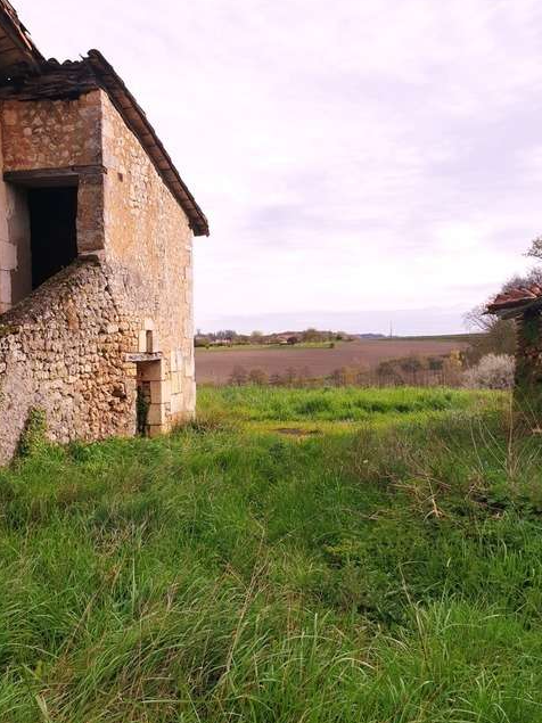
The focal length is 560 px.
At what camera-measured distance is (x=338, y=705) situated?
2.24 meters

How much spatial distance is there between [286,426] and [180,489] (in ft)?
23.9

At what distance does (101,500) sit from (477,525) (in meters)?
3.05

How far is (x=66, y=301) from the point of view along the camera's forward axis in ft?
23.4

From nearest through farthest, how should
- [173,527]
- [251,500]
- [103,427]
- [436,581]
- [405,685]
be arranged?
[405,685], [436,581], [173,527], [251,500], [103,427]

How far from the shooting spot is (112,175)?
823 cm

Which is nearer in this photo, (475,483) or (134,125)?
(475,483)

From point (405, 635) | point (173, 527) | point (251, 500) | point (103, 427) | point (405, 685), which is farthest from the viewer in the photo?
point (103, 427)

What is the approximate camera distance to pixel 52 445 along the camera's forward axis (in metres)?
6.63

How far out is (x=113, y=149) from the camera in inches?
327

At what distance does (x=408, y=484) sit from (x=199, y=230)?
9.22 metres

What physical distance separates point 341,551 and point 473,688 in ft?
5.62

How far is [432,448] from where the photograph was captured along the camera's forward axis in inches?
260

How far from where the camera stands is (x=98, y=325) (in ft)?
25.9

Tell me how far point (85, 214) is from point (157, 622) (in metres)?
6.51

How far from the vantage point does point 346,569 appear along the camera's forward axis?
3.69 m

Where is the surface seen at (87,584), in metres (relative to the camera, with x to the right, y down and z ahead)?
(-1.07, 1.30, 3.19)

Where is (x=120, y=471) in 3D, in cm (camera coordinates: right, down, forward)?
(-158, 116, 579)

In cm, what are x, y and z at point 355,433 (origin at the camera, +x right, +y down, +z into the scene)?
(126, 107, 830)

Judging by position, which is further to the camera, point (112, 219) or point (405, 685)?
point (112, 219)

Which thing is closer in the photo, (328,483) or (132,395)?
(328,483)

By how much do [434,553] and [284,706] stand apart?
1.97m

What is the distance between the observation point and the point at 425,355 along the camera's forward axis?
29.6 meters
